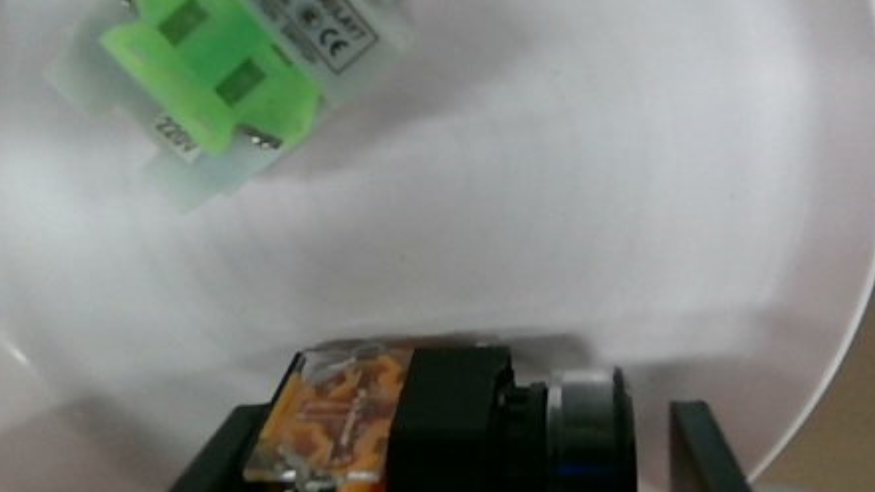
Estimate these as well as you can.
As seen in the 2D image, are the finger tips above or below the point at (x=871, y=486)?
above

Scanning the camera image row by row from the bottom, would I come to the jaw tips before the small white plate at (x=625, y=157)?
yes

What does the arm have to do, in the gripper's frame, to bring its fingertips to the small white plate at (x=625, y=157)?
3 cm right, 6 cm up, 1 cm back

